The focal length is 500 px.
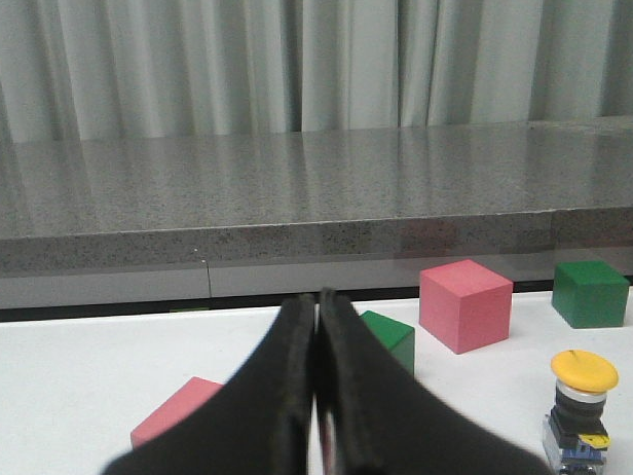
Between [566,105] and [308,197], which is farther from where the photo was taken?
[566,105]

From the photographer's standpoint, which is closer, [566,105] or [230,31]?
[230,31]

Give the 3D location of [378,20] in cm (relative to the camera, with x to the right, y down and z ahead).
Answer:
(13.1, -45.7, 104.5)

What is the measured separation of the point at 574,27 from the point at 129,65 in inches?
38.53

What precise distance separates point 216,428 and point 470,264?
468mm

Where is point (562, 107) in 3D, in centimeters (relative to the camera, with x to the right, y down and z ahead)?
(56.9, -30.1, 116.4)

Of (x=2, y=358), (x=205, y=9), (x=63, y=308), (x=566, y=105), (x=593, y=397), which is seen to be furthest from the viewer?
(x=566, y=105)

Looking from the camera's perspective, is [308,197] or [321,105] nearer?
[308,197]

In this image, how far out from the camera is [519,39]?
1.083m

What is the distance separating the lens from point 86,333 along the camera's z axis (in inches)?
21.06

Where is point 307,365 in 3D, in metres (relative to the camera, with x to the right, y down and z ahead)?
(-0.002, 0.024, 0.095)

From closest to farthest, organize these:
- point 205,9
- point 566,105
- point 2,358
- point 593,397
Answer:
point 593,397
point 2,358
point 205,9
point 566,105

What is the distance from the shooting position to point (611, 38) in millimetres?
1085

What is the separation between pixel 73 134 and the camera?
3.829 feet

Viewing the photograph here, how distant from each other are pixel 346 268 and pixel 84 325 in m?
0.289

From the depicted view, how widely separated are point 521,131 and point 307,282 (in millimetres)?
664

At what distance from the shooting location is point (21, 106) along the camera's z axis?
3.548 ft

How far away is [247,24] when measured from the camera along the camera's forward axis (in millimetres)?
1079

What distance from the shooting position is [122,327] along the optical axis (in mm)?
543

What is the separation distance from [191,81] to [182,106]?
0.195 ft

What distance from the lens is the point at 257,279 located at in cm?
56.3

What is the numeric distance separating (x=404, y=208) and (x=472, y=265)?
101mm

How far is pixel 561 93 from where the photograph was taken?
115.8 cm
